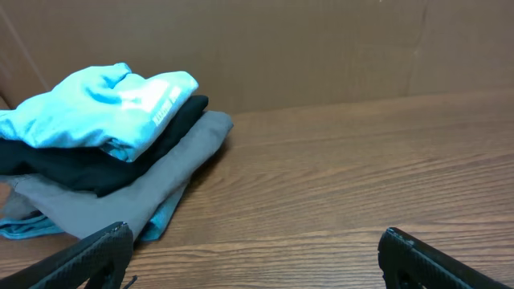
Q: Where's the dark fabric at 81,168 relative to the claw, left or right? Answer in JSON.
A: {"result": "left"}
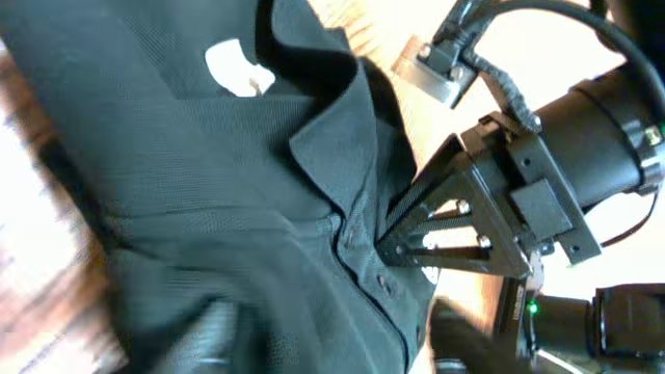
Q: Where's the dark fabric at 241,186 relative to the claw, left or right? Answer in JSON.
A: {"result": "left"}
